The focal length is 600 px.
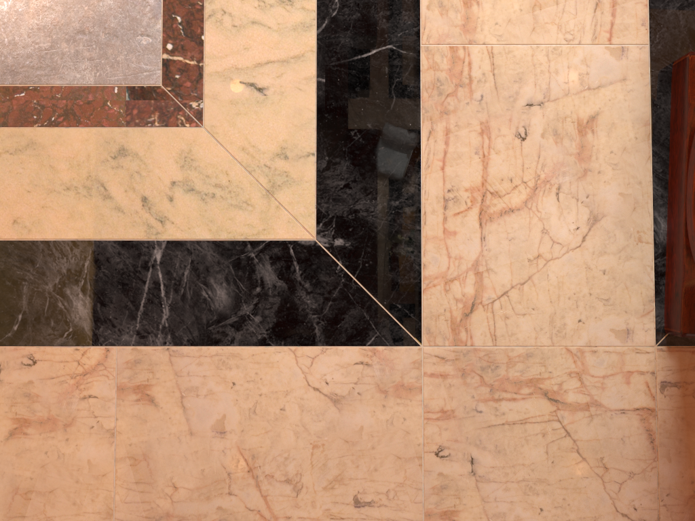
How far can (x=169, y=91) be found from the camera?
1313 millimetres

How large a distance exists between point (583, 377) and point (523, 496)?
0.28m

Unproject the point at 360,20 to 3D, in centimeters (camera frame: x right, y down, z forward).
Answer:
(3, -47, 132)

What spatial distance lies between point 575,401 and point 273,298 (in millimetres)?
682

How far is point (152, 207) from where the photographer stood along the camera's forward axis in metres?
1.30

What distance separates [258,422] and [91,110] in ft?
2.52

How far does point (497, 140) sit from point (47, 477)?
120 centimetres

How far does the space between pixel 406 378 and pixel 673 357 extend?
58 centimetres

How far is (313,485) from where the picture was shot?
1.28 meters

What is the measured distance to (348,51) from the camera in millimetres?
1317

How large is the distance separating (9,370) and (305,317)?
64 cm

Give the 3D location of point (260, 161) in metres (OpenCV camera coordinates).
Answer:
(-0.19, -0.16, 1.31)

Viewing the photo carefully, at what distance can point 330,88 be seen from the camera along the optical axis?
1.31 metres

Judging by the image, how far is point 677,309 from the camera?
48.9 inches

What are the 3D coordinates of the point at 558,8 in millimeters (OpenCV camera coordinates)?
(464, -501, 1320)

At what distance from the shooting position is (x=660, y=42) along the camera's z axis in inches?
51.9

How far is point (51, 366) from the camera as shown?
129 cm

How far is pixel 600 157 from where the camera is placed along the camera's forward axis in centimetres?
131
